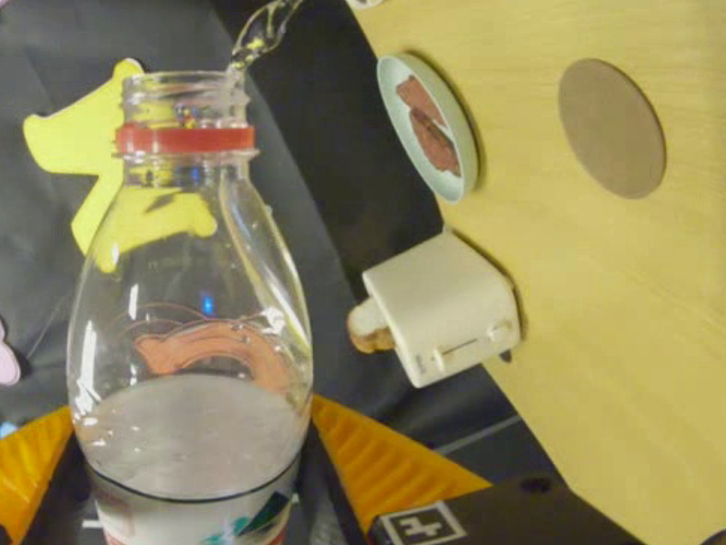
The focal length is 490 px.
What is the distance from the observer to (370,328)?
67.1 cm

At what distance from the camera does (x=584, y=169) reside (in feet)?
1.087

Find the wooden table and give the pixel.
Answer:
(710, 249)

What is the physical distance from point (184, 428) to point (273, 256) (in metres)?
0.048

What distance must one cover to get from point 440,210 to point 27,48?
31.90 inches

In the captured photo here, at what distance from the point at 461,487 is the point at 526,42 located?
0.328m

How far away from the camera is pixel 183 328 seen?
9.5 centimetres

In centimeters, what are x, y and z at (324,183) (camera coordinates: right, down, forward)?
(-6.1, -16.7, 80.1)

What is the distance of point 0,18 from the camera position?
60.0 centimetres

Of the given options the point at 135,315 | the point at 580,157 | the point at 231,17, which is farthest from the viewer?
the point at 231,17

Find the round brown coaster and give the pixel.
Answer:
[611,128]

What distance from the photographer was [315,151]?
0.777 m

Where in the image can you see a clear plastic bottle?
[189,339]

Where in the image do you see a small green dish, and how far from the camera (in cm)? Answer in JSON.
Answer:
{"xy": [428, 126], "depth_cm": 60.3}

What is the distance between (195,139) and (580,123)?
0.974 ft

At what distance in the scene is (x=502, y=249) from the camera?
628 mm

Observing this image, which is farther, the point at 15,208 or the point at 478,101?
the point at 15,208

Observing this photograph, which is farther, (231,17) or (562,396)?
(231,17)

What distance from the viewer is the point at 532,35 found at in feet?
0.968

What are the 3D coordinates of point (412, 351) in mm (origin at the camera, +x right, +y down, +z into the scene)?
(65, 110, 602)

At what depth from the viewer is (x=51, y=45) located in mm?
641
